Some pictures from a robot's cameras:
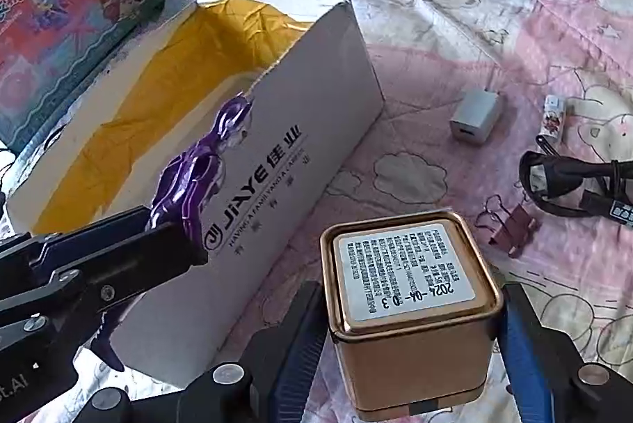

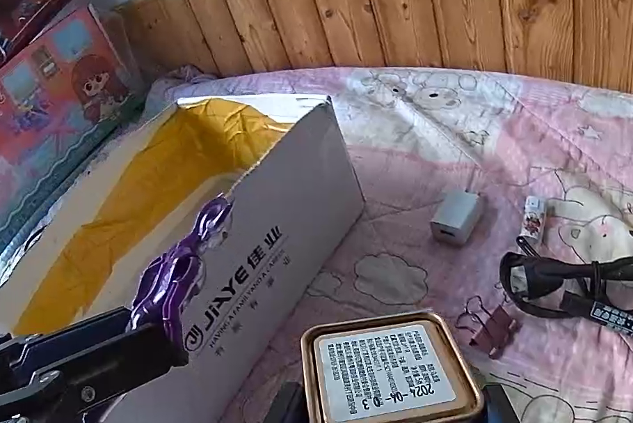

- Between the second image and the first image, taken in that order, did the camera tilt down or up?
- Down.
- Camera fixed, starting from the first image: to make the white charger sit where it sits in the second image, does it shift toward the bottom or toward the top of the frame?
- Toward the bottom.
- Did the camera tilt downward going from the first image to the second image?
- No.
